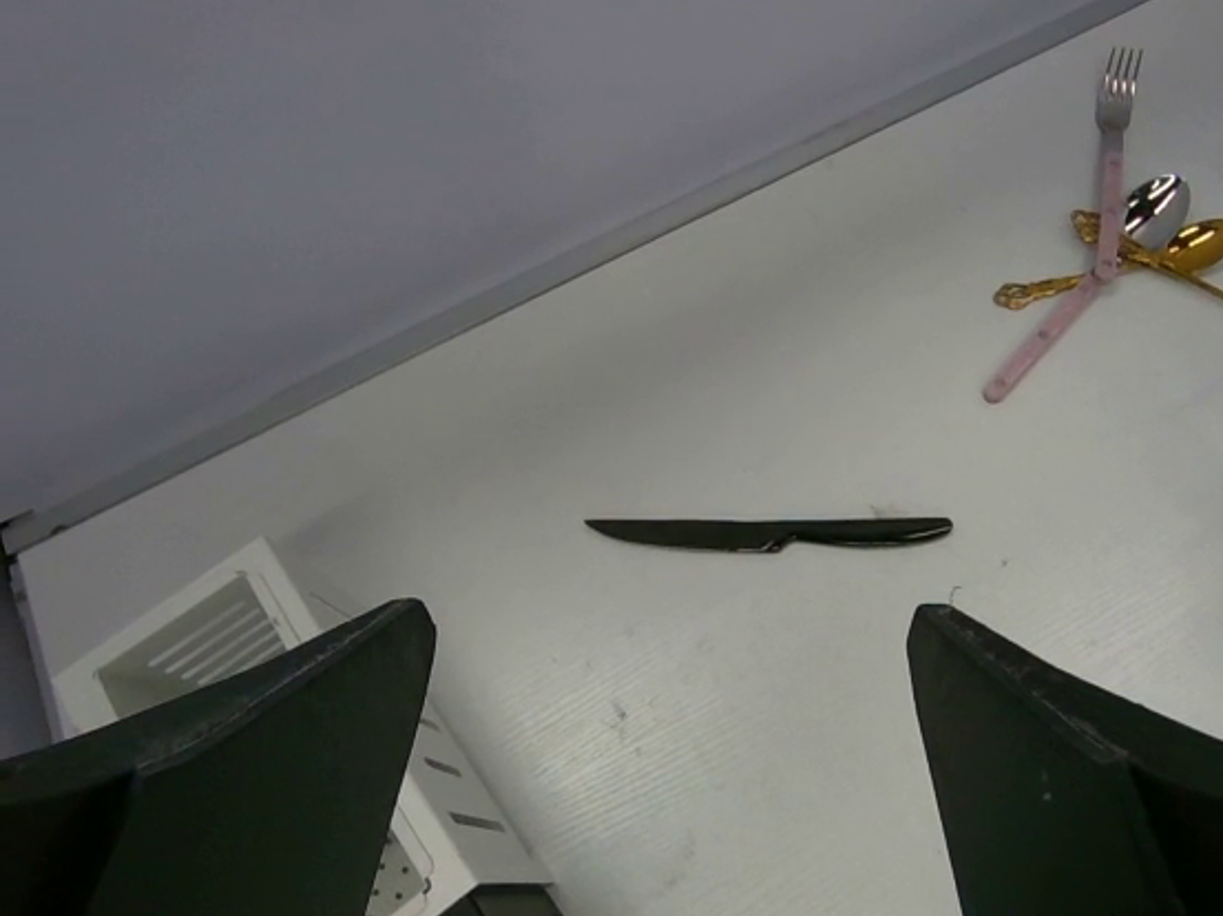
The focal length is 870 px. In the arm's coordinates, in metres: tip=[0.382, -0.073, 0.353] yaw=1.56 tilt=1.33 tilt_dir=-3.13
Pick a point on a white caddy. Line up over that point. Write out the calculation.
White caddy: at (202, 642)
Where the gripper would land: (725, 833)
Offset right in the image: about -0.239 m
Offset up in the image: about 0.070 m
Image right, in the arm's axes = (cos(yaw), sin(yaw)) = (cos(1.56), sin(1.56)) = (0.011, 1.000)
Image up, in the arm's axes = (-sin(yaw), cos(yaw)) = (-1.000, 0.011)
Move = offset right * image right + offset up * image up = -0.239 * (0.011, 1.000) + 0.070 * (-1.000, 0.011) = (-0.073, -0.238) m
Goal = tip + move = (0.382, -0.073) + (-0.073, -0.238) = (0.309, -0.311) m
Distance to move = sqrt((-0.073)^2 + (-0.238)^2) = 0.249 m
Already lined up (within 0.02 m)? 0.249 >= 0.02, so no
